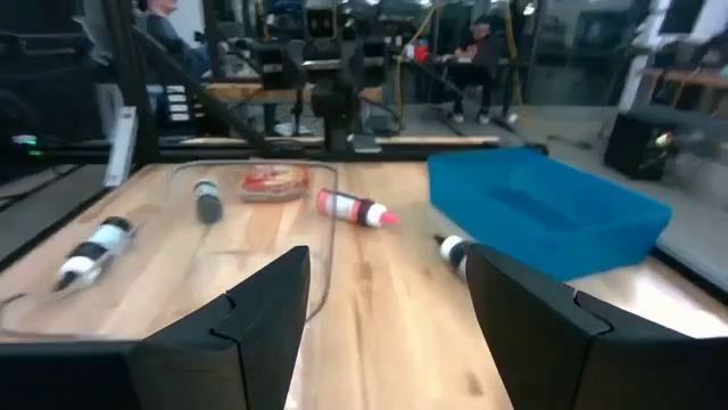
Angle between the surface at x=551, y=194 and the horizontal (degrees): 82
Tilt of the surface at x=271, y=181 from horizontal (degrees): 6
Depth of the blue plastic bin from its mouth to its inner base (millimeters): 62
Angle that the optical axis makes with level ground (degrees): 26
